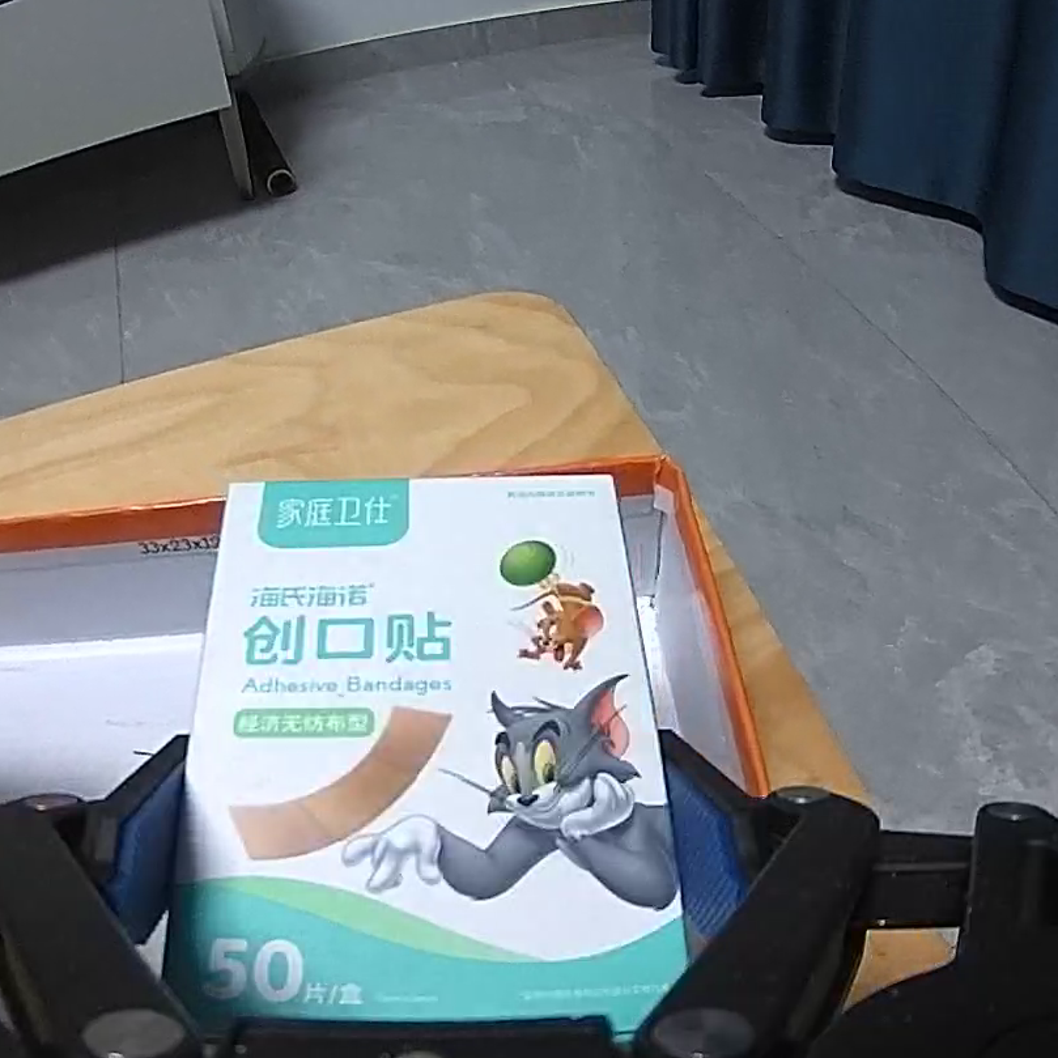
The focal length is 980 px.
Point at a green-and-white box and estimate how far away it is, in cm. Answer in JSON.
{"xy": [429, 821], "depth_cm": 11.6}
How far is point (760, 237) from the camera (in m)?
1.110
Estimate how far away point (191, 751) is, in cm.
12.3
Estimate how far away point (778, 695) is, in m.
0.238
